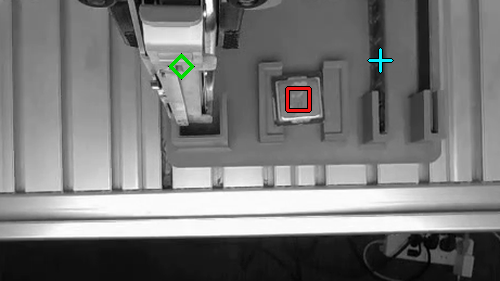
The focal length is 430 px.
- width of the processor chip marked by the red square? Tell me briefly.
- The processor chip marked by the red square measures 3.5cm across.
